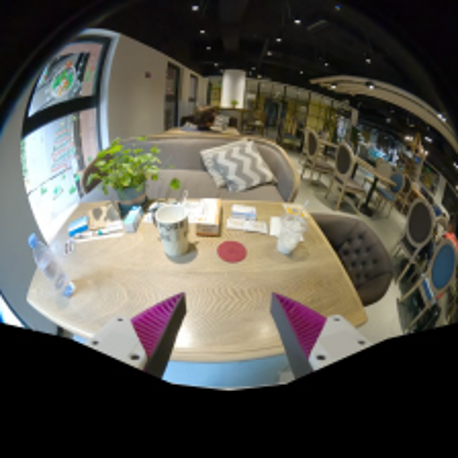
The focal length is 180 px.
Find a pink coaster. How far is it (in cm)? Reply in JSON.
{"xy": [230, 252], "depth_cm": 54.1}
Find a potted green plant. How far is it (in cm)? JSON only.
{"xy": [125, 170], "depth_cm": 53.1}
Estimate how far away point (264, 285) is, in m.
0.457
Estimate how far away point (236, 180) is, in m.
1.324
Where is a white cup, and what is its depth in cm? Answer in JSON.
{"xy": [170, 240], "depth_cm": 45.8}
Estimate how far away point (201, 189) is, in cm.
131.9
